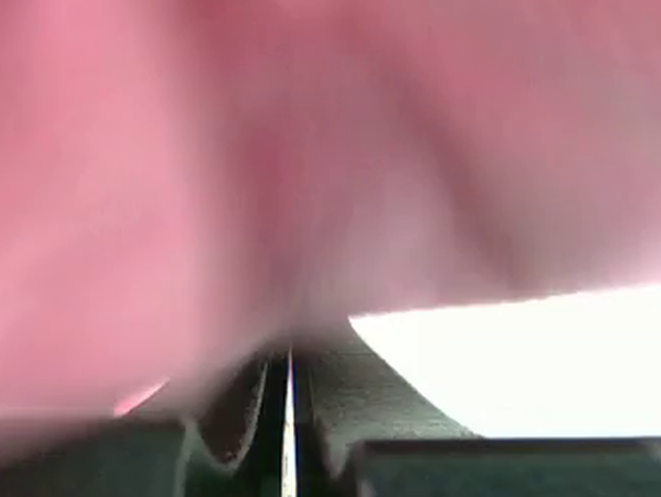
| the point at column 512, row 56 or the point at column 364, row 434 in front | the point at column 364, row 434 |
| the point at column 478, row 158 distance from viewpoint | 5.6 inches |
| the point at column 454, row 140 range from camera | 5.5 inches |
| depth of the point at column 406, row 122 | 5.4 inches |
| the point at column 184, row 342 camera distance | 6.1 inches |
